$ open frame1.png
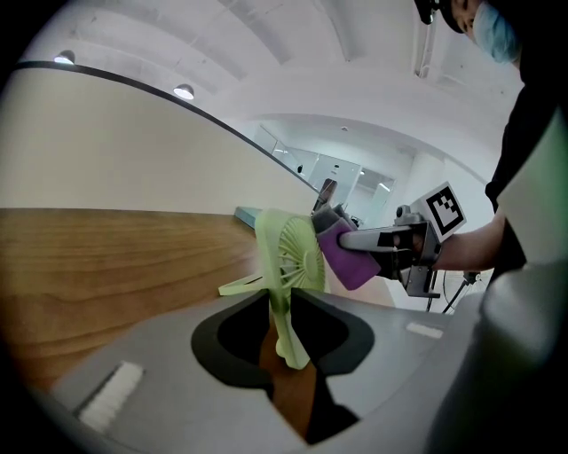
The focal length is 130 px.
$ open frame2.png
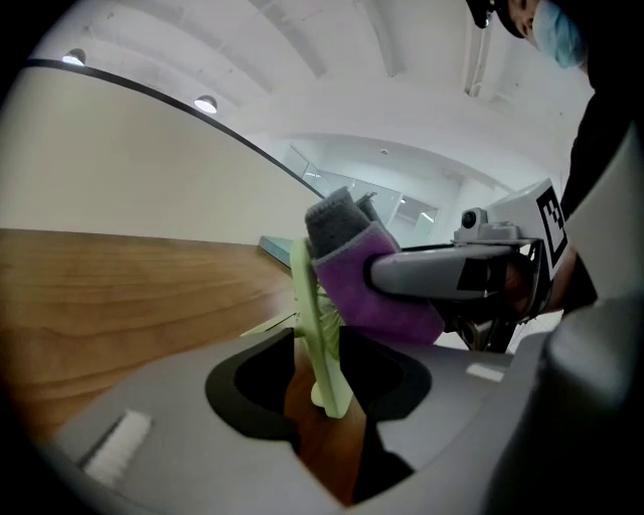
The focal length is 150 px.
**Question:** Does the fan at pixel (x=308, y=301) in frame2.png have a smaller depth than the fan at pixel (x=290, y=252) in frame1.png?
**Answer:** yes

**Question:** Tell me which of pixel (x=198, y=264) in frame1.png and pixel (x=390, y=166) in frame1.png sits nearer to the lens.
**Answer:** pixel (x=198, y=264) in frame1.png

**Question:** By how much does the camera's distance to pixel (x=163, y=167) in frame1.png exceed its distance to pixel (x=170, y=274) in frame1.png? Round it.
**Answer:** around 9 cm

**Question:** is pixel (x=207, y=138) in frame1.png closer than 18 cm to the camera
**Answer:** no

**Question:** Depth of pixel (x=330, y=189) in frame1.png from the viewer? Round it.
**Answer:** around 165 cm

